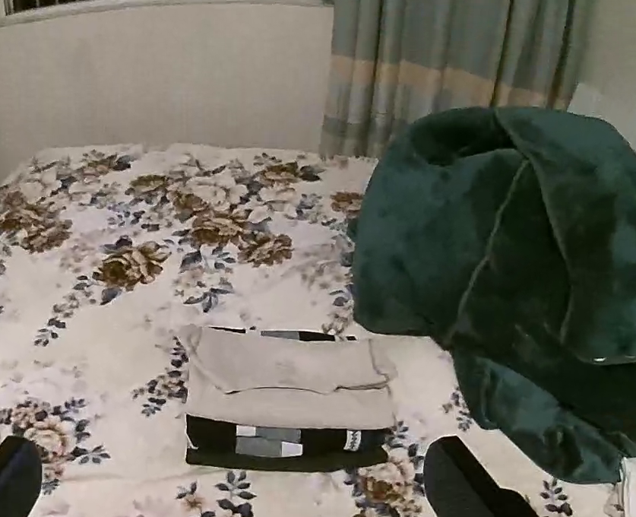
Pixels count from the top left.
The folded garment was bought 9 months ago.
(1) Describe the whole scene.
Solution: A bed with a cream floral cover has a folded beige and black garment lying near the front. A bulky dark green plush item is heaped on the right side. Behind the bed are a pale wall and a striped or checked curtain, and two dark gripper tips show at the bottom edge.
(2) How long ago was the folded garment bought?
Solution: 9 months ago
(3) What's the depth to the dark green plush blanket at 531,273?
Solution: 64.2 cm
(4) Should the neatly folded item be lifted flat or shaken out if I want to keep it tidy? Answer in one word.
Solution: Flat
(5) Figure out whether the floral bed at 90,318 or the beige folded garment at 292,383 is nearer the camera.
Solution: the beige folded garment
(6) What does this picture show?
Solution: It shows a folded beige and black garment and a heap of dark green plush fabric on a floral bed, seen from a gripper's camera.
